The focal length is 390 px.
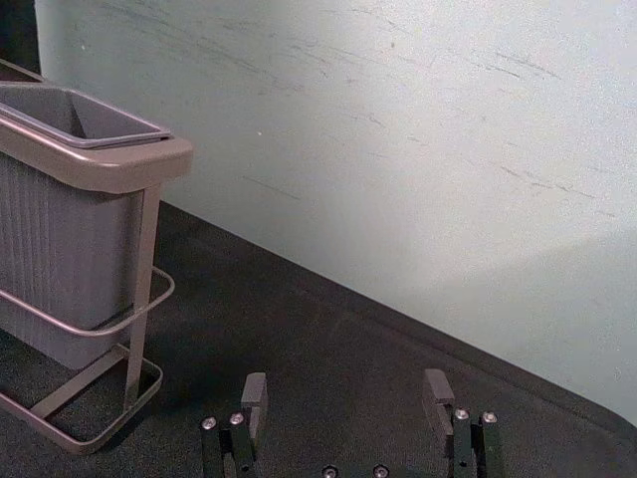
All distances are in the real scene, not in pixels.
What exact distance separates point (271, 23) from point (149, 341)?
22.05 inches

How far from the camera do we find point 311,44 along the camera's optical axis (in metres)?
0.63

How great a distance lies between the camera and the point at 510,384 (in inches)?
14.05

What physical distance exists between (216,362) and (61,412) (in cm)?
9.6

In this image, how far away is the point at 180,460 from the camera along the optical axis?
21.9 centimetres

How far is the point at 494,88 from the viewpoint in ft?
1.88

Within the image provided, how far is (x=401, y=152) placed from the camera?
648 millimetres

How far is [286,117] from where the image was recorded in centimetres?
68.8

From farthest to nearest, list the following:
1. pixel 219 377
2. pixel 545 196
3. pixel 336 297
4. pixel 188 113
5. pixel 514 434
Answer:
pixel 188 113 → pixel 545 196 → pixel 336 297 → pixel 514 434 → pixel 219 377

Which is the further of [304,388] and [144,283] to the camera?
[304,388]

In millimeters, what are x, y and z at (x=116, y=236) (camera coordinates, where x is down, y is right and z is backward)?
(-1, -88, -172)

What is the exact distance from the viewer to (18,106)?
0.17 metres

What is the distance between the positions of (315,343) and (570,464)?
22.1 cm

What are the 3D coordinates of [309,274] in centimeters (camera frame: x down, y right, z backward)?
(3.7, -0.9, -42.1)

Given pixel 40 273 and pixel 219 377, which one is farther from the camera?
pixel 219 377

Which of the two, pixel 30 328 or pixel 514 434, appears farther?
pixel 514 434

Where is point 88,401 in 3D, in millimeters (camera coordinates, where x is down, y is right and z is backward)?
(95, -134, -227)

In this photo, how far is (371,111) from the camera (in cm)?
63.9

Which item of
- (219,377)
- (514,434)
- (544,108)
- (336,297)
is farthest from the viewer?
(544,108)

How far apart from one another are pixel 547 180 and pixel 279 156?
1.458 ft

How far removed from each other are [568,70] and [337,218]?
1.354ft

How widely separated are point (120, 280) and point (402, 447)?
0.702ft

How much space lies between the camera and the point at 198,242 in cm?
40.9
